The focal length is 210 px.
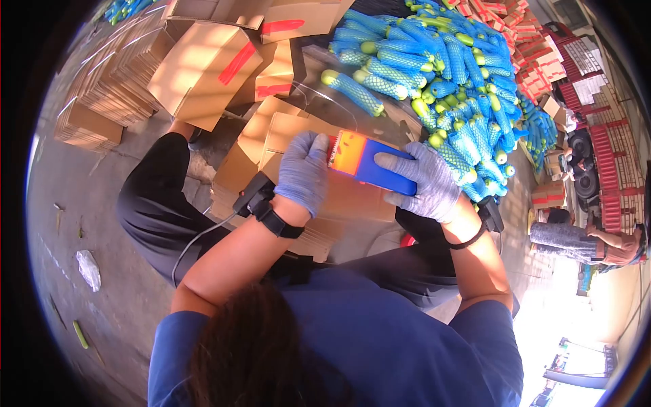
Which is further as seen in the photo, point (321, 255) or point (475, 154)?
point (475, 154)

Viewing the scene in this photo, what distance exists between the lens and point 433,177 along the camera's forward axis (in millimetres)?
283

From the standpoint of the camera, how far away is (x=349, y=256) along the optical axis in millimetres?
767

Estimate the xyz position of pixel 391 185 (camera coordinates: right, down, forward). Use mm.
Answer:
(70, -33, 299)

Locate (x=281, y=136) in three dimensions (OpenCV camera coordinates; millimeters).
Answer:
(-113, -128, 350)

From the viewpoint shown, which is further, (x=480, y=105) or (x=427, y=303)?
(x=480, y=105)

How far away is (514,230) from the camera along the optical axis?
122.4cm

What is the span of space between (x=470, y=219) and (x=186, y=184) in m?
0.816

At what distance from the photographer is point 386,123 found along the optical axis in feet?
2.878

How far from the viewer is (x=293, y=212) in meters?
0.261

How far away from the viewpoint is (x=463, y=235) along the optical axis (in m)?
0.310

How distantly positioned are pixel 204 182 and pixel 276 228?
0.569 m

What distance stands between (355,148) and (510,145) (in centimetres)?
112.0

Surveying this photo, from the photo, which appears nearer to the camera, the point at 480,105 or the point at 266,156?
the point at 266,156

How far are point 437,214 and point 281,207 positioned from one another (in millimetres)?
236

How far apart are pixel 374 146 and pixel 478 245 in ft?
0.801

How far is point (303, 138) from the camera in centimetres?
27.8

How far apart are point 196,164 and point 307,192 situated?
24.48 inches

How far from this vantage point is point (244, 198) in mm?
266

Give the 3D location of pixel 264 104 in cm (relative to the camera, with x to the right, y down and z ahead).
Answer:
(-26.8, -34.5, 60.1)

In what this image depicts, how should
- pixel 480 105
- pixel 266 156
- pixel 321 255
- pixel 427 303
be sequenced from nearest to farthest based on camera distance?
pixel 266 156
pixel 427 303
pixel 321 255
pixel 480 105

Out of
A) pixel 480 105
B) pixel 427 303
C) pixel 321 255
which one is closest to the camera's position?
pixel 427 303

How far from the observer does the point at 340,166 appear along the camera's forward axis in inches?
10.85
